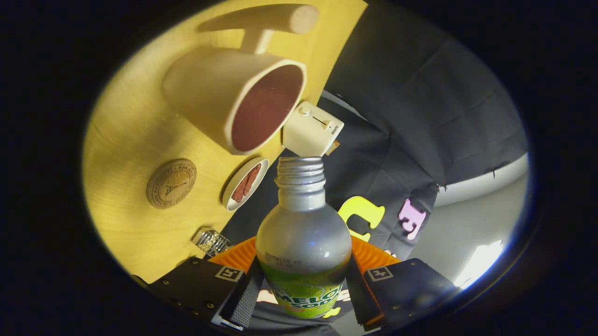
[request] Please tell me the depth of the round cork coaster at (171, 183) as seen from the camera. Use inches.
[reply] 6.2 in.
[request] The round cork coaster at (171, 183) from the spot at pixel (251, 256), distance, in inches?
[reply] 6.6 in.
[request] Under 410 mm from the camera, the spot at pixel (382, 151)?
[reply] No.
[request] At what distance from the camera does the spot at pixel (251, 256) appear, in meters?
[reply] 0.091 m.
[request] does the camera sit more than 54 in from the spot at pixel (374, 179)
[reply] No.
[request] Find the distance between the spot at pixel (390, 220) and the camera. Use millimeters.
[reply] 816 mm.
